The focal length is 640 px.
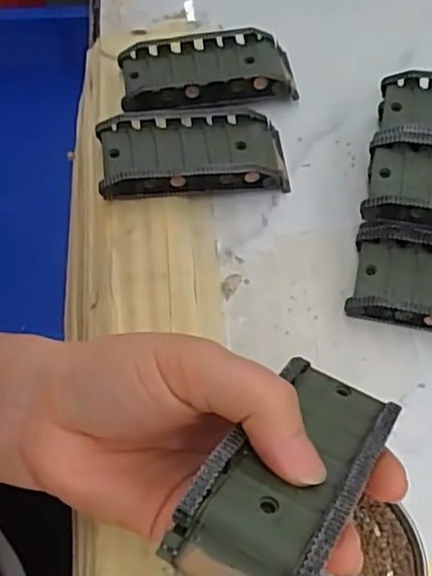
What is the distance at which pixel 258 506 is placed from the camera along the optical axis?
0.184 m

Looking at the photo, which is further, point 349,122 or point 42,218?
point 42,218

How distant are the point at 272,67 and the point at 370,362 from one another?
17.9cm

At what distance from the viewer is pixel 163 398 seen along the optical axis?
0.202 metres

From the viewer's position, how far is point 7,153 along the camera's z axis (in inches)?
29.81

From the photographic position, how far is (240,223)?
0.332m

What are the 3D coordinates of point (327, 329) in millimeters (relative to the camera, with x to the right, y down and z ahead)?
(54, 20, 306)

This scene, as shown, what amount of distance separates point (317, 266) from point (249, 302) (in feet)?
0.129

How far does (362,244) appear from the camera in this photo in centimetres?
31.6

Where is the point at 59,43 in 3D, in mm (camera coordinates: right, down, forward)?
(-156, -244, 654)

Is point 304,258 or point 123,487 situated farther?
point 304,258

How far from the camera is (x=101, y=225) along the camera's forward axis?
33.1cm

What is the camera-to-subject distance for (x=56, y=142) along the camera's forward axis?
747 mm

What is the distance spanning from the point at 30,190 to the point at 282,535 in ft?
2.248

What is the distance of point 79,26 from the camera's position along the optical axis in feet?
2.103

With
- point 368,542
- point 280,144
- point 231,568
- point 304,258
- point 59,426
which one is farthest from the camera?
point 280,144

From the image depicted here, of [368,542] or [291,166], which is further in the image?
[291,166]

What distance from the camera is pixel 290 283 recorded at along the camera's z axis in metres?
0.315

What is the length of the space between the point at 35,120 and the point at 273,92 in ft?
1.448

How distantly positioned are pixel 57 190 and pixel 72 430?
2.009 ft

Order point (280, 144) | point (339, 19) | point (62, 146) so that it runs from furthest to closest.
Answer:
point (339, 19) → point (62, 146) → point (280, 144)

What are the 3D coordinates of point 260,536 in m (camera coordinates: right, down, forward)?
(0.013, 0.070, 0.177)

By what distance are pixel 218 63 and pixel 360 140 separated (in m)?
0.092
